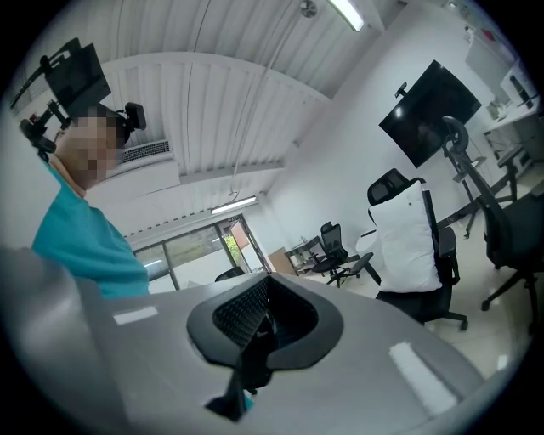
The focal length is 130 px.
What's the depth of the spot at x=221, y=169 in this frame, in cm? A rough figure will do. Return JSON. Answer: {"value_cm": 230}
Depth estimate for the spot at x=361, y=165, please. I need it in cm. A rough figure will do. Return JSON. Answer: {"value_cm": 176}
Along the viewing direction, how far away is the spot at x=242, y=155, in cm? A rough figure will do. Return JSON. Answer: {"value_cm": 232}
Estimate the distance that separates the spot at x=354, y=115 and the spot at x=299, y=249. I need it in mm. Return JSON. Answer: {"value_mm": 2880}
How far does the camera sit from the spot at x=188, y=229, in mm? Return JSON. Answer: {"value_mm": 3252}
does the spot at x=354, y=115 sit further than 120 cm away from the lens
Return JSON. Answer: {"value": true}
